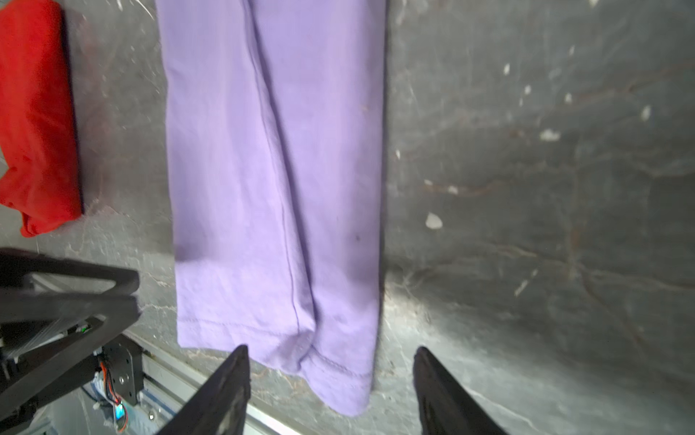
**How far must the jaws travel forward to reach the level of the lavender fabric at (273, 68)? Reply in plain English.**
The lavender fabric at (273, 68) lies ahead of the gripper tips, along the gripper axis, by 0.114 m.

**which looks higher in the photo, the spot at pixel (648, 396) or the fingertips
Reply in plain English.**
In the photo, the fingertips appear higher than the spot at pixel (648, 396).

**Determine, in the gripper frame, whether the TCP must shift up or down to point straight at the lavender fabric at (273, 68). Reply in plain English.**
To aim directly at the lavender fabric at (273, 68), the end effector must shift, in its own frame, up.

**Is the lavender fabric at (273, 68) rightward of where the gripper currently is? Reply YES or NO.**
NO

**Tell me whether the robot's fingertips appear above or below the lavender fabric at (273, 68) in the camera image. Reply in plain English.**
The robot's fingertips appear below the lavender fabric at (273, 68) in the camera image.

